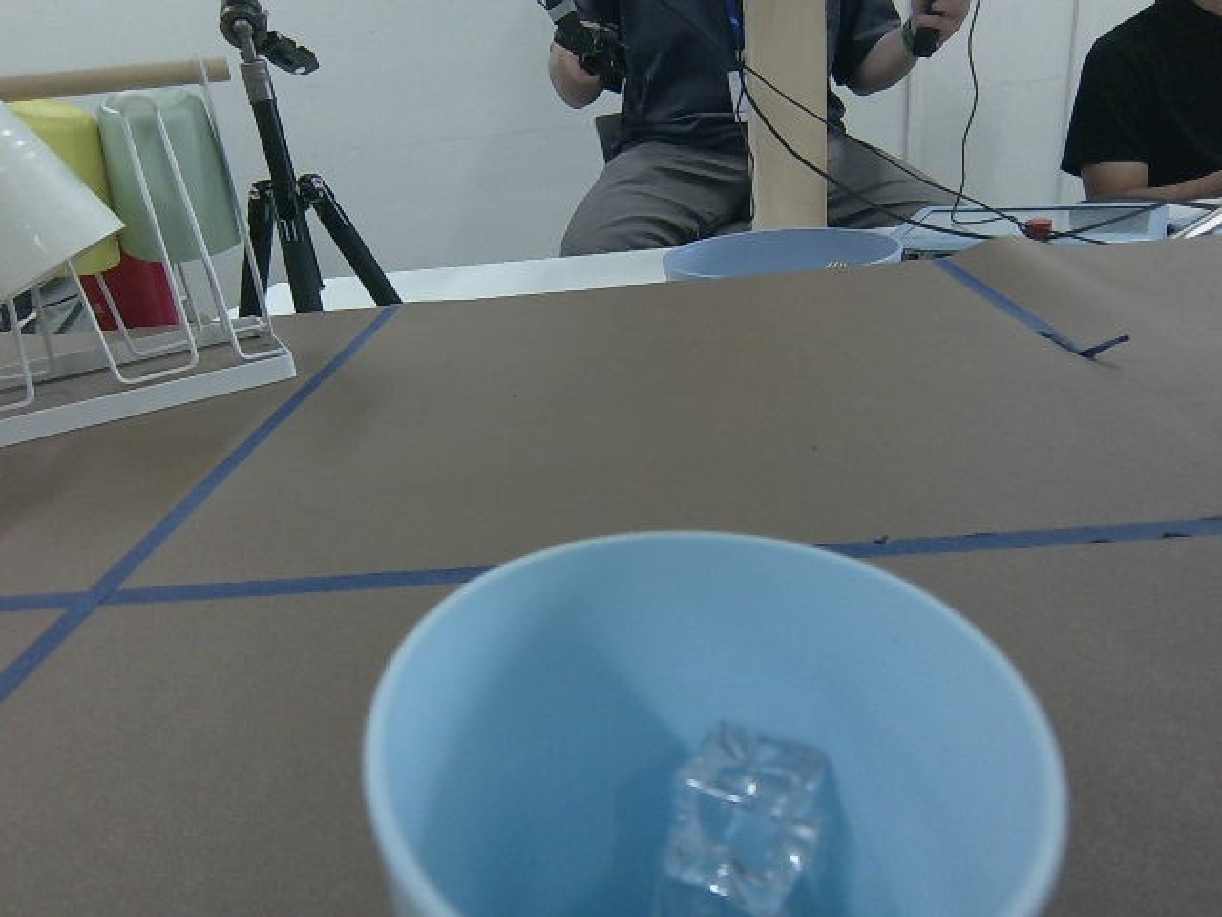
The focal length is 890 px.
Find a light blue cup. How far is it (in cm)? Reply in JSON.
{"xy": [541, 707], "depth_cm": 15.7}
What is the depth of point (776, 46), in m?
1.119
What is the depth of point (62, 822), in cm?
21.2
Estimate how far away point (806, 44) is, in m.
1.119
